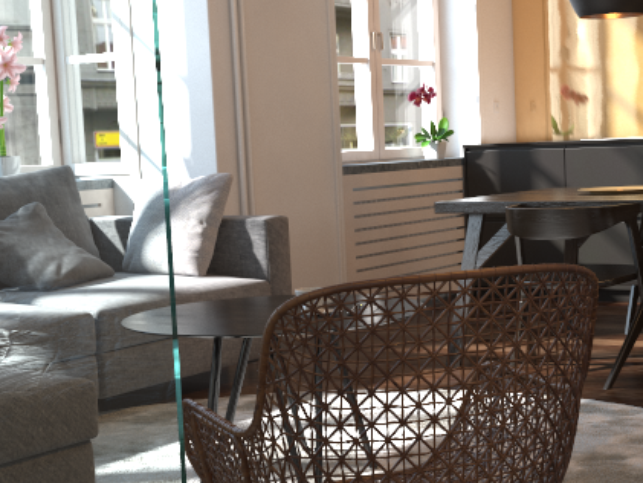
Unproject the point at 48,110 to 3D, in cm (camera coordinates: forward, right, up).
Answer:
(166, -33, 16)

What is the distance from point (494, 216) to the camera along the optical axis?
7.68 m

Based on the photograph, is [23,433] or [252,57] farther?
[252,57]

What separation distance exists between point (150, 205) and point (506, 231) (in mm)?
3926

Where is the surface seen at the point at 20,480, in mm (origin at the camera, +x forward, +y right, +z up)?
(1756, -384, -307)

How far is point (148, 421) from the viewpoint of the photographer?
1.61 meters

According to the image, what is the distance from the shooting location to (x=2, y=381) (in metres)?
1.76

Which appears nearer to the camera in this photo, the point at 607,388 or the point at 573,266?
the point at 573,266

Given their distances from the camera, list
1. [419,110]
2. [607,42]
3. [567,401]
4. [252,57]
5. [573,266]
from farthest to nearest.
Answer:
[419,110], [607,42], [252,57], [567,401], [573,266]

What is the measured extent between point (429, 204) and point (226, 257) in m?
2.20

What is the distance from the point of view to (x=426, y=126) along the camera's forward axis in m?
28.2

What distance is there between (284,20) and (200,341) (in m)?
1.98

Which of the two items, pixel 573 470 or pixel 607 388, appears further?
pixel 607 388

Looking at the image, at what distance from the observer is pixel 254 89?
6259 millimetres

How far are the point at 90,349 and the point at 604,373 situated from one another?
3799mm

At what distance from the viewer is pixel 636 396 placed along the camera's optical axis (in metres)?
4.70

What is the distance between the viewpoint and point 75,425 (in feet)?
5.54

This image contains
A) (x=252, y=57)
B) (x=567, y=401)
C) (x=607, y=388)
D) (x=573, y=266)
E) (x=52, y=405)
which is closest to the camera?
(x=52, y=405)

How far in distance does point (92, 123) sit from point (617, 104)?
6.64 m

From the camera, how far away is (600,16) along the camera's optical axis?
5.72 metres

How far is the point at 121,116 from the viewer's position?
62.8 inches

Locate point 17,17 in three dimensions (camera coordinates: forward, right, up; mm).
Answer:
(1680, -365, 270)

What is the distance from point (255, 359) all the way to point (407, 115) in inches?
1962
